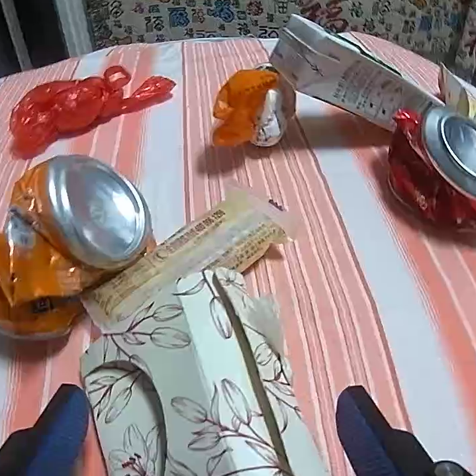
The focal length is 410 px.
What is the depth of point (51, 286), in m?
0.14
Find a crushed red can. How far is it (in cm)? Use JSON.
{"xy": [455, 165], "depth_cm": 17.5}
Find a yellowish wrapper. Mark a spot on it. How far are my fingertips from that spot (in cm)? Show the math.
Where the fingertips would meet: at (211, 381), depth ≈ 13.1 cm
Yellowish wrapper: at (197, 244), depth ≈ 17.7 cm
Ahead = object depth − fingertip depth = 17.7 − 13.1 = 4.6 cm
Right of the fingertips ≈ -0.6 cm
Down from the fingertips ≈ -4.8 cm
Distance = √(ahead² + right² + down²) = √(4.6² + (-0.6)² + (-4.8)²) = 6.7 cm
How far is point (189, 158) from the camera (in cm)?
25.3
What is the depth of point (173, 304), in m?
0.13
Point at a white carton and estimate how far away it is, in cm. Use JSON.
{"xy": [349, 72], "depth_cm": 20.8}
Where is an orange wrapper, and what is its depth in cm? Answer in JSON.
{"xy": [243, 104], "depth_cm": 20.6}
